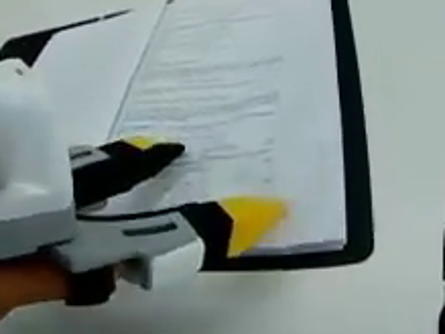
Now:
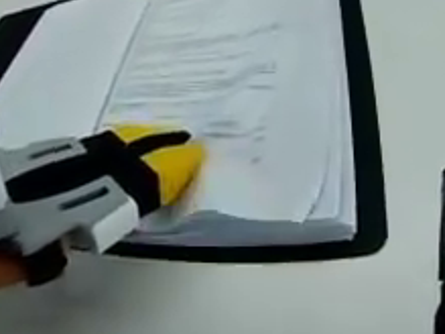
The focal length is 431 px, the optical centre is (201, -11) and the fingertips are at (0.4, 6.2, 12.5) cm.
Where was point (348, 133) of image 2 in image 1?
[340, 156]
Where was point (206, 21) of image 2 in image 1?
[209, 50]
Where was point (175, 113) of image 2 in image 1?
[182, 136]
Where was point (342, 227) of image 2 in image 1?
[334, 239]
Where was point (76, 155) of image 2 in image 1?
[97, 161]
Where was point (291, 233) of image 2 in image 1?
[288, 245]
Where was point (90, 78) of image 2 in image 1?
[98, 101]
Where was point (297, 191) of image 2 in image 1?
[295, 210]
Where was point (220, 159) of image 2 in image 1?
[225, 180]
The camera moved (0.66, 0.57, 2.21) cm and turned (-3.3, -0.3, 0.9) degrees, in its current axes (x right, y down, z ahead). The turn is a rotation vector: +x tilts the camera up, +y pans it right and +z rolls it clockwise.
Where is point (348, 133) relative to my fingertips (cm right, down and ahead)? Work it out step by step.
In image 1: (340, 156)
Lens distortion: too large to triangulate
Estimated depth ≈ 22.0 cm
Right of the camera ≈ 8.2 cm
Down from the camera ≈ 8.0 cm
Offset = (right, down, depth) - fingertips = (8.2, 8.0, 22.0) - (0.4, 6.2, 12.5) = (7.8, 1.8, 9.5) cm
Is that point where the fingertips would close? no
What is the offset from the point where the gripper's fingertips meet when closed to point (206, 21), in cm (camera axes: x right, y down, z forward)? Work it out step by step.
In image 1: (209, 50)
Lens distortion: small
With the camera's turn undone = (209, 50) rotated by (3.3, 0.3, -0.9) degrees = (212, 25)
Disparity in x = 212 - 206 = 6 px, too small to triangulate
Estimated depth ≈ 36.5 cm
Right of the camera = (x - centre x) · depth / focal length = (206 - 201) · 36.5 / 431 = 0.4 cm
Down from the camera = (y - centre y) · depth / focal length = (21 - (-11)) · 36.5 / 431 = 2.7 cm
Offset = (right, down, depth) - fingertips = (0.4, 2.7, 36.5) - (0.4, 6.2, 12.5) = (0.0, -3.5, 24.0) cm
Is that point where the fingertips would close? no
